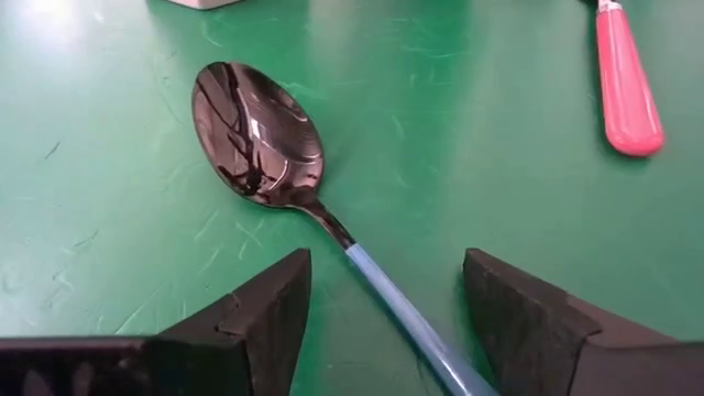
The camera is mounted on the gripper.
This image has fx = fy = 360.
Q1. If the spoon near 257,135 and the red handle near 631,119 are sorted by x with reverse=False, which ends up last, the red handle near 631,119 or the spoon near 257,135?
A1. the red handle

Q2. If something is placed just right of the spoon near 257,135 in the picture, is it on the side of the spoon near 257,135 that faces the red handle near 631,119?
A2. yes

